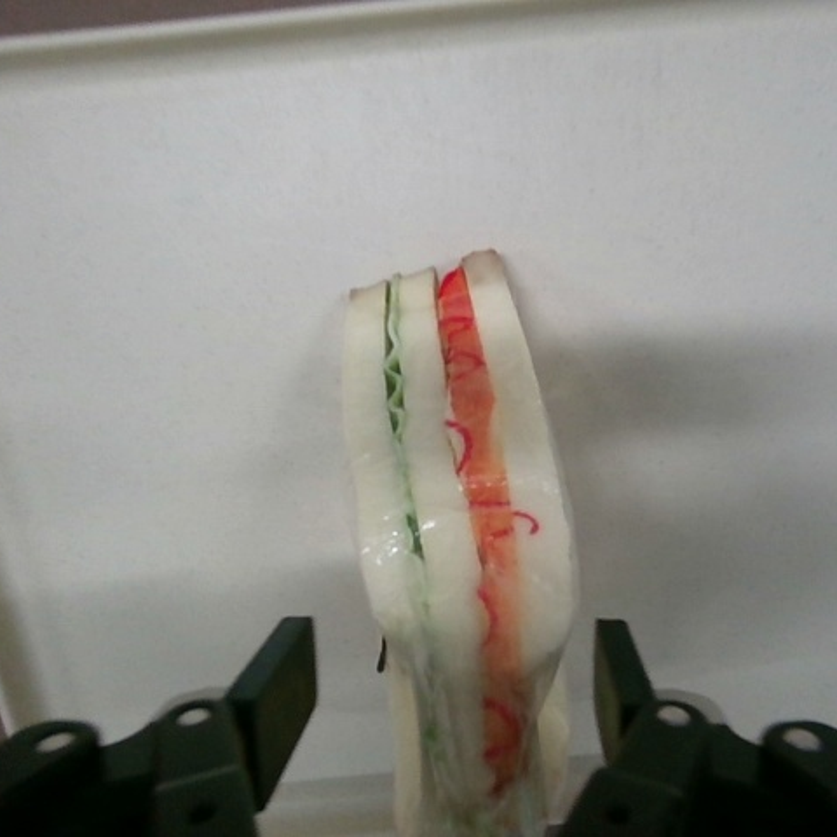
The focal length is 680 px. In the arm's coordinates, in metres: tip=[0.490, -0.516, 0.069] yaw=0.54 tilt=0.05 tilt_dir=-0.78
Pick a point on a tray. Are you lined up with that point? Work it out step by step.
Tray: pixel (769, 217)
Where the gripper would land: (458, 644)
Offset right in the image: about 0.093 m
Offset up in the image: about 0.104 m
Image right, in the arm's axes = (cos(yaw), sin(yaw)) = (cos(0.54), sin(0.54)) = (0.858, 0.514)
Image up, in the arm's axes = (-sin(yaw), cos(yaw)) = (-0.514, 0.858)
Move = offset right * image right + offset up * image up = 0.093 * (0.858, 0.514) + 0.104 * (-0.514, 0.858) = (0.026, 0.137) m
Target = tip + move = (0.490, -0.516) + (0.026, 0.137) = (0.516, -0.379) m
Length of the move = sqrt(0.026^2 + 0.137^2) = 0.139 m
Lined up (within 0.02 m)? 0.139 >= 0.02, so no
